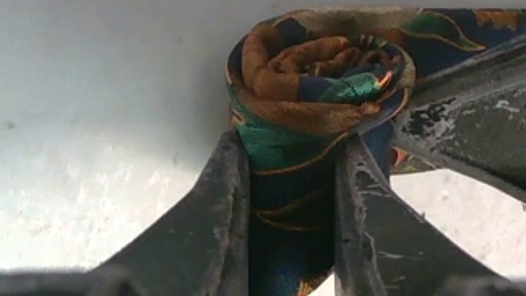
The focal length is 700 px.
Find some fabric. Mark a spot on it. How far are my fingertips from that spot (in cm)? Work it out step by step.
Where the fingertips would meet: at (300, 146), depth ≈ 14.9 cm
Fabric: at (328, 69), depth ≈ 14.7 cm
Forward = object depth - fingertip depth = 14.7 - 14.9 = -0.2 cm
Right of the fingertips ≈ 0.6 cm
Down from the fingertips ≈ -1.6 cm
Total distance = √(forward² + right² + down²) = √((-0.2)² + 0.6² + (-1.6)²) = 1.7 cm
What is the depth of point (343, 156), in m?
0.124
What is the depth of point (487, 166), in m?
0.174
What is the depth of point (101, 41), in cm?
14.6
